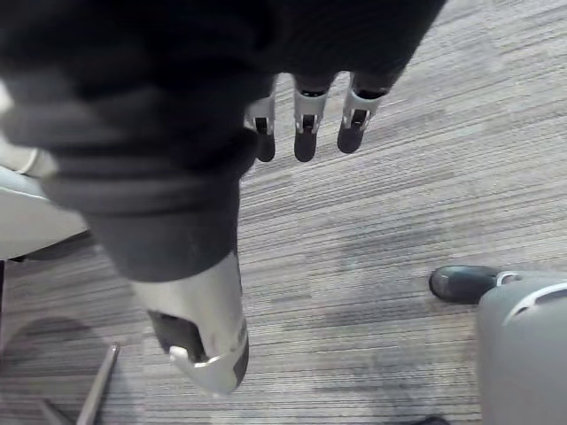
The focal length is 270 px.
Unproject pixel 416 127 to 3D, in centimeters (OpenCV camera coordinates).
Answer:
(29.7, -20.3, 56.9)

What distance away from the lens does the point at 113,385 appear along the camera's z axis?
28.50 inches

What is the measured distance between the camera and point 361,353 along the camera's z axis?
52.0 centimetres

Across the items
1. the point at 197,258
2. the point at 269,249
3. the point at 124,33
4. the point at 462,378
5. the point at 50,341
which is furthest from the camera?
the point at 50,341

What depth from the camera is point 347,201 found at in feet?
1.943

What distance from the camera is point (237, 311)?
0.099 m

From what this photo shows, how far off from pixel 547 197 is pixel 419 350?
1.144 feet

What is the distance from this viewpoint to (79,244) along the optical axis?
0.927 meters

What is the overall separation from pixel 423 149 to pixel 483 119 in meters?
0.118

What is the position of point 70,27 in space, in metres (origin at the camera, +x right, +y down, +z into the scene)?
(-0.031, -0.029, 0.039)

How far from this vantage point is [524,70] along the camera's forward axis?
515mm

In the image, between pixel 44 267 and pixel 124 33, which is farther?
pixel 44 267

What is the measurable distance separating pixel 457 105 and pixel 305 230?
40.3 centimetres

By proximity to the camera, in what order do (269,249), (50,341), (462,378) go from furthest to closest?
(50,341), (269,249), (462,378)

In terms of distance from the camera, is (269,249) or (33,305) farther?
(33,305)

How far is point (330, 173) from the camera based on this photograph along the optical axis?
620 mm

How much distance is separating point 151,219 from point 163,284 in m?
0.021

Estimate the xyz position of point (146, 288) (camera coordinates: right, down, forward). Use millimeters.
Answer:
(-34, 17, 71)

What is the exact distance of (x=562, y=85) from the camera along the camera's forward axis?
0.486m

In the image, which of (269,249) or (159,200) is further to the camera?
(269,249)

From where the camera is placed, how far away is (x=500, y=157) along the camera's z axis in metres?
0.502

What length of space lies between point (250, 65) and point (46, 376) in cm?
119.3

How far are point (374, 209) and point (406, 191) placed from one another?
0.071m
